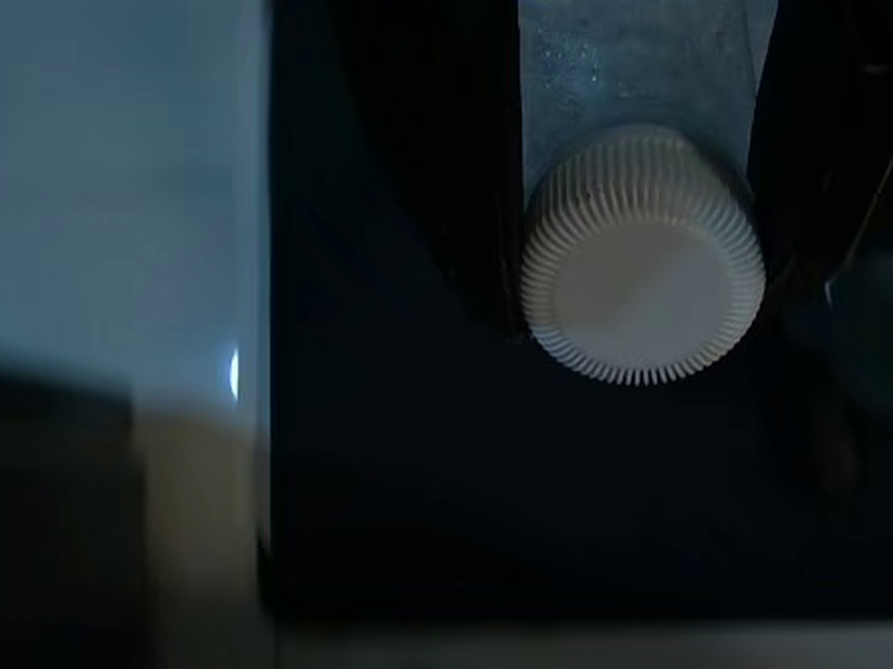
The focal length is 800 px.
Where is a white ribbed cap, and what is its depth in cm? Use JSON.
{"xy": [644, 254], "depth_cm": 8.2}
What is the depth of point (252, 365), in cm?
59.3
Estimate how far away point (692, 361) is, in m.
0.090
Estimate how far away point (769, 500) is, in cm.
59.7
